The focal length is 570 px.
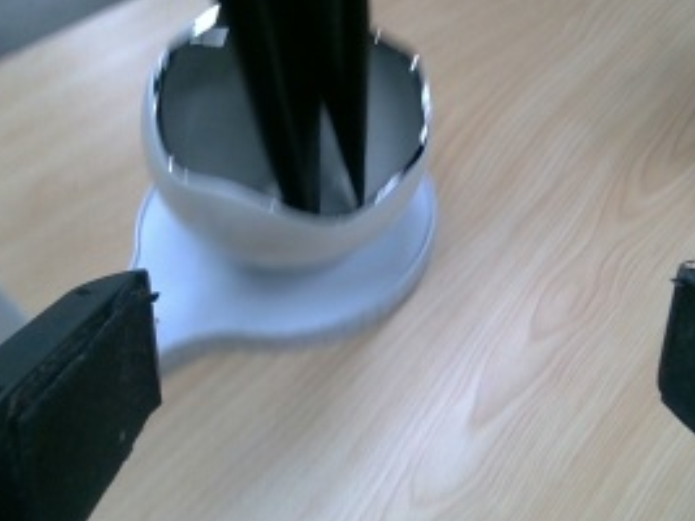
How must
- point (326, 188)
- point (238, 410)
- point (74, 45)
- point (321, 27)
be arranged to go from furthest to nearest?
point (74, 45) → point (238, 410) → point (326, 188) → point (321, 27)

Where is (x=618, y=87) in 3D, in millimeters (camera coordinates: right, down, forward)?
(190, -122, 395)

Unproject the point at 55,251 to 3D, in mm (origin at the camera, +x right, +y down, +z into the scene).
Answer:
(-169, -5, 326)

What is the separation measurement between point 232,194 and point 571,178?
0.710 ft

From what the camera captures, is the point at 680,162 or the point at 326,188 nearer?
the point at 326,188

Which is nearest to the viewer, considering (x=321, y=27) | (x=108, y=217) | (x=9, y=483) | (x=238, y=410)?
(x=9, y=483)

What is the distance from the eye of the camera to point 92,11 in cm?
163.7

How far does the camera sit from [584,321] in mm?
279

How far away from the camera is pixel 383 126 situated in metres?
0.292

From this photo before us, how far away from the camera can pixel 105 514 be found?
232mm

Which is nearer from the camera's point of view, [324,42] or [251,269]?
[324,42]

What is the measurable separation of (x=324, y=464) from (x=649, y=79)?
34.9 cm

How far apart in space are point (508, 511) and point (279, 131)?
0.563ft

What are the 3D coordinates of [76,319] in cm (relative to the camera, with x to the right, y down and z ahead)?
(-3.6, 0.8, 7.4)

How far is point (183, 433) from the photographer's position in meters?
0.253

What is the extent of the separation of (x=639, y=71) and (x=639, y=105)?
0.042m

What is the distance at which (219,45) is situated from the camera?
0.249 meters

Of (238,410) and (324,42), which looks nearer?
(324,42)

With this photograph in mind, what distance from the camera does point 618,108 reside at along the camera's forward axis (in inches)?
14.98

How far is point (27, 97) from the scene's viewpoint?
0.423 m

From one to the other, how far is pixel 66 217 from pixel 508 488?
28.8 cm

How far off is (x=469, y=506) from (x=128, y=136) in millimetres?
316

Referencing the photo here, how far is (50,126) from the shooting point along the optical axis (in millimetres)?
401
